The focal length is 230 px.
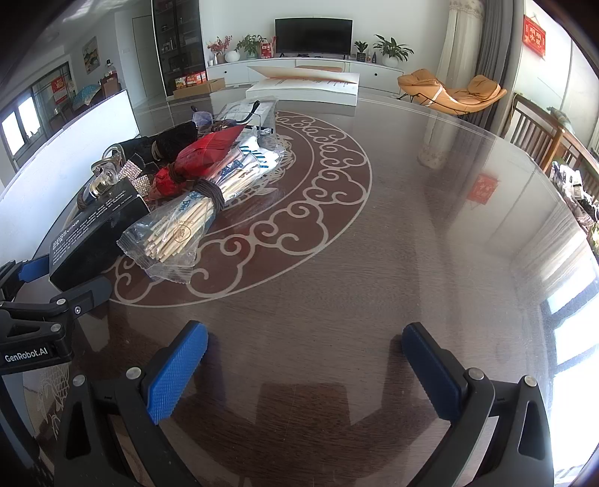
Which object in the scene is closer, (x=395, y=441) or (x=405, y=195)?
(x=395, y=441)

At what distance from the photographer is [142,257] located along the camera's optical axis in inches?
4.90

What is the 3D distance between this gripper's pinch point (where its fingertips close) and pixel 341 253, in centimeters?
4.8

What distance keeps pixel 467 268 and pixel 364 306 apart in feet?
0.292

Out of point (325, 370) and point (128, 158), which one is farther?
point (128, 158)

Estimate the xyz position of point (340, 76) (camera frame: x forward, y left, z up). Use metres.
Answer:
(0.349, -0.074, 0.357)

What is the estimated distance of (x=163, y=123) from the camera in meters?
0.325

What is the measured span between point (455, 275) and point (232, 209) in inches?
6.70

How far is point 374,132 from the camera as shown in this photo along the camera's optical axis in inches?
10.19

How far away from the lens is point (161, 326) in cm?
11.3

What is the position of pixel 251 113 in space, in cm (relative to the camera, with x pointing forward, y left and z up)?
(20.0, 5.3, 14.8)

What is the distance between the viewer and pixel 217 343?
0.359 ft

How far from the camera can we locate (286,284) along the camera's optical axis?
5.14 inches

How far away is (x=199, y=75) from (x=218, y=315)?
3.254 metres

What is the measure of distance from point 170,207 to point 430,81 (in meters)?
1.915

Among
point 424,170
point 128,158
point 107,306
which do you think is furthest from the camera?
point 424,170

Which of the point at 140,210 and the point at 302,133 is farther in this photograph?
the point at 302,133

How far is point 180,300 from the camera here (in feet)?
0.405

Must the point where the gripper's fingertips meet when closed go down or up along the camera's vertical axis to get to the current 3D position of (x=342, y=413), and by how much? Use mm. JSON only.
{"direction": "down", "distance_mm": 37}

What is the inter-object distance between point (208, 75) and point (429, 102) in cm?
264.0

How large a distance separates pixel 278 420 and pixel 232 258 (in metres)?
0.098

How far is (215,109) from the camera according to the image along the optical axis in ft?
1.089

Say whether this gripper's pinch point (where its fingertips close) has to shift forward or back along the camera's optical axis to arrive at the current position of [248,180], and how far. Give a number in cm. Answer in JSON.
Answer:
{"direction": "forward", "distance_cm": 3.0}

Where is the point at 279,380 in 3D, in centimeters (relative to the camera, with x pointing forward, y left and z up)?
(9.9, 1.1, -5.9)

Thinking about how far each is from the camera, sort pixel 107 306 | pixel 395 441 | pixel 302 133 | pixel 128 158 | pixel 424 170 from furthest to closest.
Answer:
pixel 302 133 > pixel 424 170 > pixel 128 158 > pixel 107 306 > pixel 395 441

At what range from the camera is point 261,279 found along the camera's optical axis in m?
0.132

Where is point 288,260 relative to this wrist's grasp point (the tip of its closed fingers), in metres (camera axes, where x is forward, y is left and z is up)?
(0.012, 0.010, 0.035)
